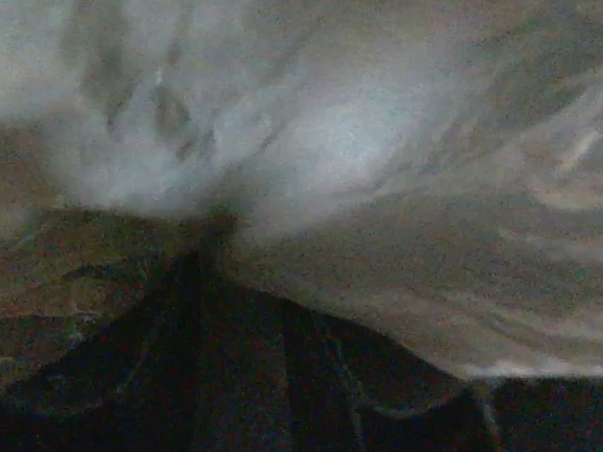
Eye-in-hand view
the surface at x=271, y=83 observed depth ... 4.5 in.
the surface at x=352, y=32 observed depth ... 4.4 in.
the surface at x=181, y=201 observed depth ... 4.9 in.
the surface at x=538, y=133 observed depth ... 4.8 in.
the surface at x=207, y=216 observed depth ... 5.0 in.
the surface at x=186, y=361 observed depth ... 4.3 in.
